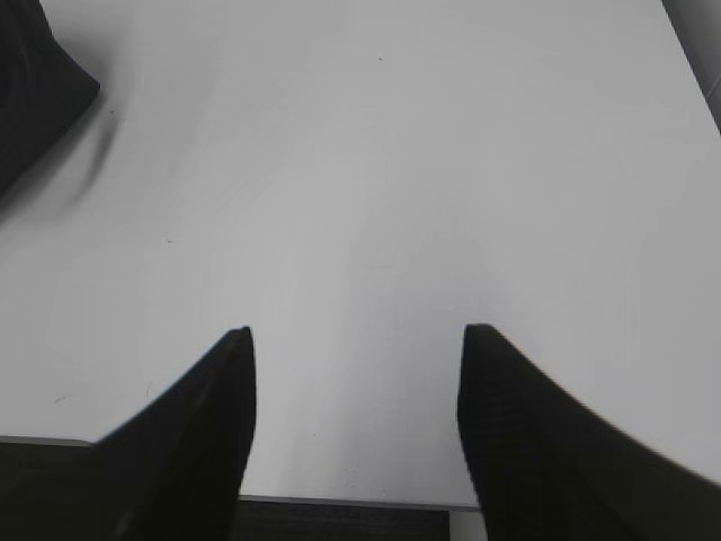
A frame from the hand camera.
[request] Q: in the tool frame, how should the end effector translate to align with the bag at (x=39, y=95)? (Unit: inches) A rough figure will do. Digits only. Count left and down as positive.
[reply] 9, 0
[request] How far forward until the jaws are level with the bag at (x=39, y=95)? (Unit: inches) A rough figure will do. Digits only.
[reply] 13
